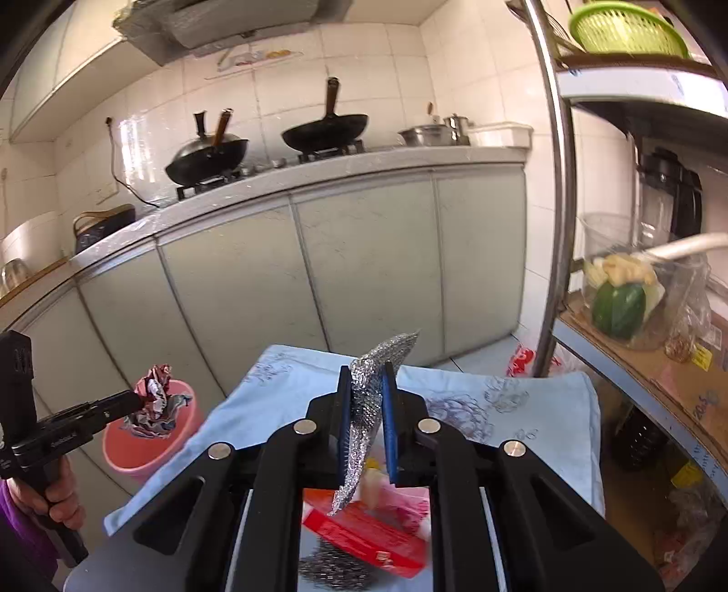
[request] How much distance separates the camera from point (456, 224)?
A. 80 centimeters B. 48 centimeters
[reply] A. 80 centimeters
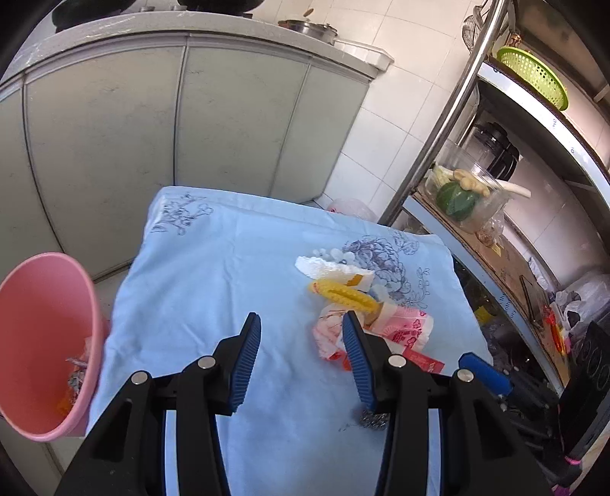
[request] How much distance separates the camera from point (378, 253)?
A. 35 centimeters B. 64 centimeters C. 116 centimeters D. 209 centimeters
[reply] A. 35 centimeters
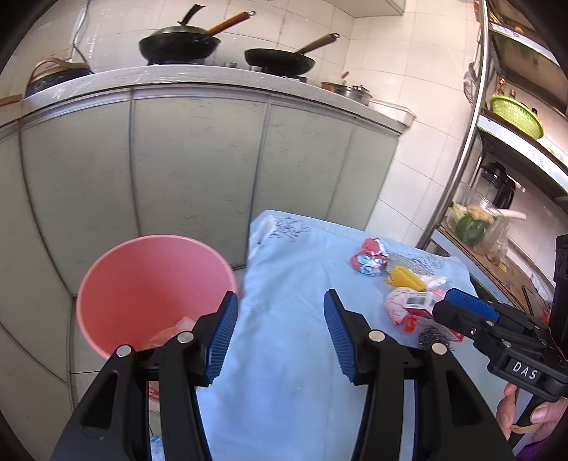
[request] How much distance separates the camera from the pink bin at pixel (153, 294)?
A. 53 centimeters B. 21 centimeters C. 34 centimeters D. 84 centimeters
[reply] C. 34 centimeters
